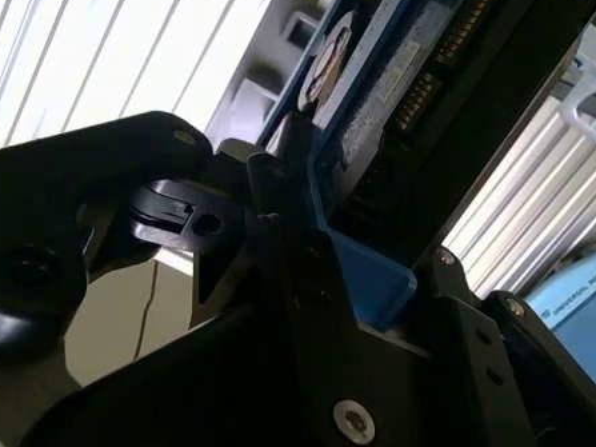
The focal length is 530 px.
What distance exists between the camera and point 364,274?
113mm

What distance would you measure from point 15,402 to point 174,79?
450mm

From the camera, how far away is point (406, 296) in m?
0.116

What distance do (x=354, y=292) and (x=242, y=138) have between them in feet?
1.307

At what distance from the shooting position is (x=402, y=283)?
11.5 centimetres

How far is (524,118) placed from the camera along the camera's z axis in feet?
0.351

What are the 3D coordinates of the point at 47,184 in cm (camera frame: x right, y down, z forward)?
(-3.9, -0.6, 8.4)

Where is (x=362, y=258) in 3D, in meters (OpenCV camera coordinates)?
(0.014, 0.007, 0.112)

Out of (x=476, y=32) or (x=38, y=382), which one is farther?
(x=476, y=32)

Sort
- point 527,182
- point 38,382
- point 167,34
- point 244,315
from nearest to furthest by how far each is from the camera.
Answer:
point 38,382
point 244,315
point 167,34
point 527,182

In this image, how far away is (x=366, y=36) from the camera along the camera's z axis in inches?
5.62

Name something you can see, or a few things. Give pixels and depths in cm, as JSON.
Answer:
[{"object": "disk", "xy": [415, 46], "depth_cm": 11.5}]

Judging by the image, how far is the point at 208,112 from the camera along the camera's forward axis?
495mm

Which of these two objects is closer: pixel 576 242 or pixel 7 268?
pixel 7 268

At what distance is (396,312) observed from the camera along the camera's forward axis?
117 millimetres

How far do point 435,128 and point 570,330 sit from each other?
1.812ft

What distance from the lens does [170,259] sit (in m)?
0.565

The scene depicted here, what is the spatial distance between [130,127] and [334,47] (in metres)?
0.094
